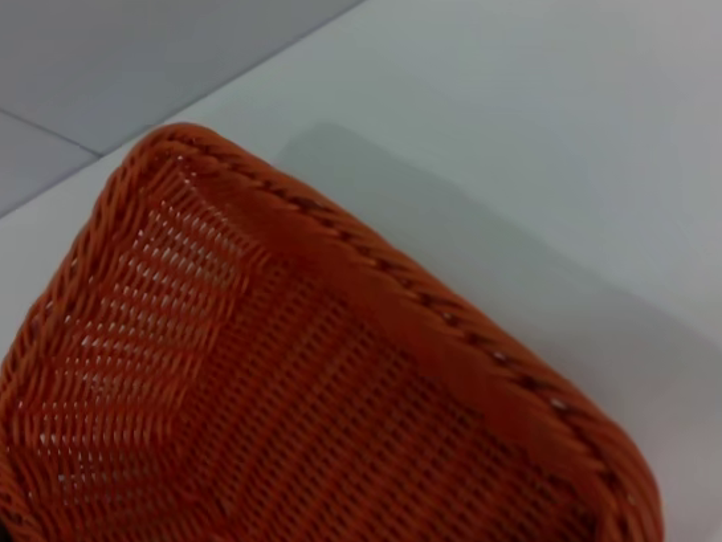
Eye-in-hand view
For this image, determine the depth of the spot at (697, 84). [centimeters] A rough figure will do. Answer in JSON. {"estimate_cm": 33}
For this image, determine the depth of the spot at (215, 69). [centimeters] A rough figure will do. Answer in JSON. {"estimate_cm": 47}
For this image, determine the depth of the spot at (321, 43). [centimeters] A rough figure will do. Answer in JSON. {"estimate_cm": 45}
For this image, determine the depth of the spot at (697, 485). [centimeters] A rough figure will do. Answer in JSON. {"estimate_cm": 29}
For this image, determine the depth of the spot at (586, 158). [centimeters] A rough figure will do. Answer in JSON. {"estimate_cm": 35}
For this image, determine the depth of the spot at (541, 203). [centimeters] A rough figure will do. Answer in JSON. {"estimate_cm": 35}
